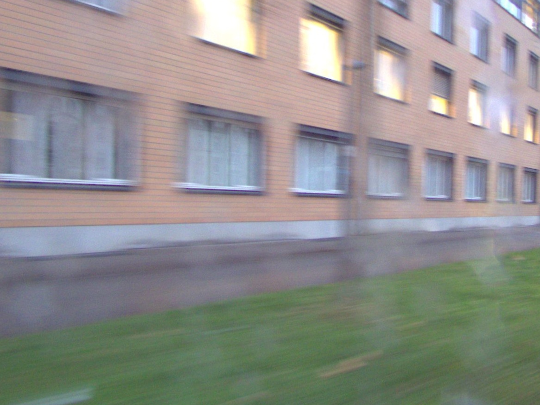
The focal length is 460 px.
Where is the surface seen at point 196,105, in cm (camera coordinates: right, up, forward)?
(-175, 224, 1122)

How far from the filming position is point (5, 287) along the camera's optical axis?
6.20 m

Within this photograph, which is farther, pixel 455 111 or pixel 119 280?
pixel 455 111

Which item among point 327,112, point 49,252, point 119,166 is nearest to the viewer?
point 49,252

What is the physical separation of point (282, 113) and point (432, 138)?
8500 millimetres

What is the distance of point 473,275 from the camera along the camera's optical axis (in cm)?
762

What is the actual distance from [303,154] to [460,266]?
6717 mm

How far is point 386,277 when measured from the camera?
23.8 ft

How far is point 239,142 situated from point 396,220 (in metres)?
7.46

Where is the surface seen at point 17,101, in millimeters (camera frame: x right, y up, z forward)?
(-6925, 2681, 13179)

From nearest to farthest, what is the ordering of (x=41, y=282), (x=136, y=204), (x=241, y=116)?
(x=41, y=282)
(x=136, y=204)
(x=241, y=116)

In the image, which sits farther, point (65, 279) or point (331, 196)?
point (331, 196)

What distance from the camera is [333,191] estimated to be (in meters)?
15.1

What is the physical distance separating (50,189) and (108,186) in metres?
1.23

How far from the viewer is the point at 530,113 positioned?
27.1 meters

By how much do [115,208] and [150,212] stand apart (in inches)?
31.4

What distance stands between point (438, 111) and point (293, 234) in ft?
31.3

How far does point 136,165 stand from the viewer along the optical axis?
1037 centimetres

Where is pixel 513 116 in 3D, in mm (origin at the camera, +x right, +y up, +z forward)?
(13638, 4612, 24982)

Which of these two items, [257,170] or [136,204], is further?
[257,170]

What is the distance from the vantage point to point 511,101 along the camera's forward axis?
81.7 ft

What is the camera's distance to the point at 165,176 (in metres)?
10.7

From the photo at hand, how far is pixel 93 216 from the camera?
9651mm
